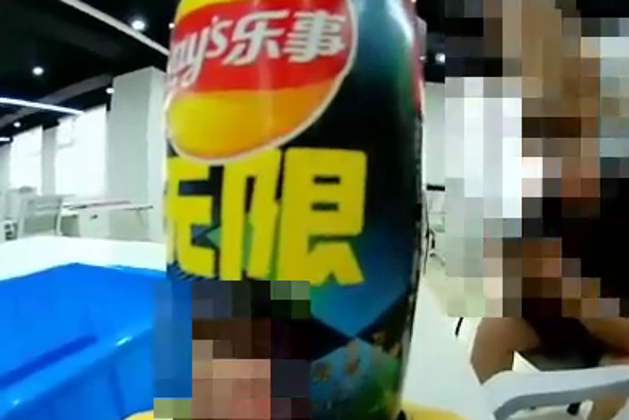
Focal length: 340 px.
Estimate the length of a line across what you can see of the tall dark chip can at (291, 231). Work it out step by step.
Actual size: about 5.1 cm
Opposite edges: (167, 231), (420, 231)
Apparent size = 420 - 167 = 253 px
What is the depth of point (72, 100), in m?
4.377
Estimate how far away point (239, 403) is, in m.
0.064
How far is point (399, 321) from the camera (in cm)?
6.6
